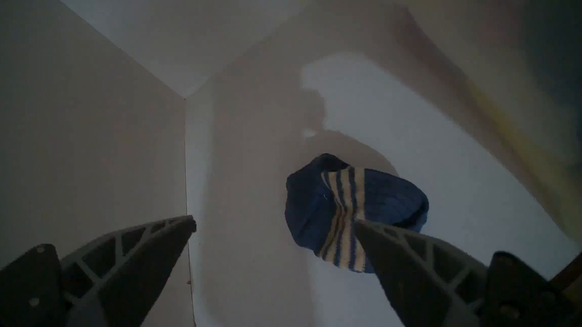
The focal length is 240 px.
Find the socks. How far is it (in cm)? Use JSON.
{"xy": [347, 210], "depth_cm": 19.3}
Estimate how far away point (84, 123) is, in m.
0.295
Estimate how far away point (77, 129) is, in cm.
28.0
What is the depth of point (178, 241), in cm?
9.5
